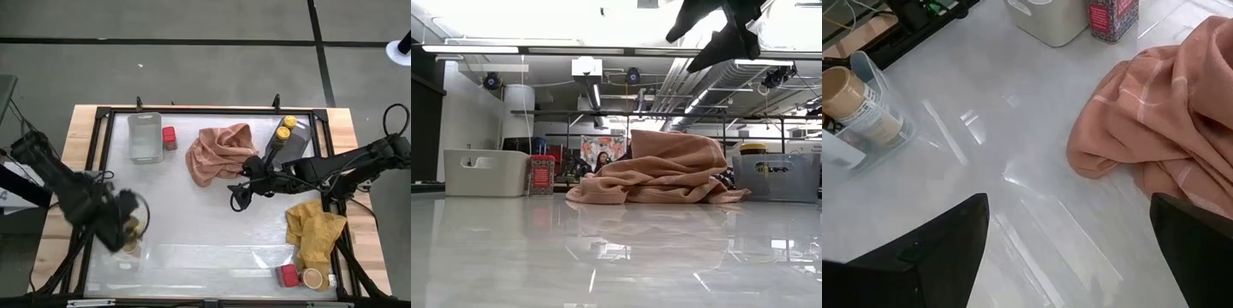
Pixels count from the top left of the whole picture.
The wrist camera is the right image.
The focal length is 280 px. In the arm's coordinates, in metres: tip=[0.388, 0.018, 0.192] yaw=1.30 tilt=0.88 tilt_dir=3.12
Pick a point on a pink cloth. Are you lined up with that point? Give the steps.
Pink cloth: pixel (1214, 113)
Spot straight below the gripper: (1114, 266)
Error right in the picture ≈ 0.097 m
Error up in the picture ≈ 0.101 m
Picture right, in the arm's axes = (cos(yaw), sin(yaw)) = (cos(1.30), sin(1.30)) = (0.267, 0.964)
Picture up, in the arm's axes = (-sin(yaw), cos(yaw)) = (-0.964, 0.267)
Move = error right · picture right + error up · picture up = 0.097 · (0.267, 0.964) + 0.101 · (-0.964, 0.267) = (-0.071, 0.120) m
New position = tip + move = (0.388, 0.018) + (-0.071, 0.120) = (0.317, 0.138) m
Distance to move = √((-0.071)² + 0.120²) = 0.139 m
Lined up (within 0.02 m)? 0.139 ≥ 0.02, so no
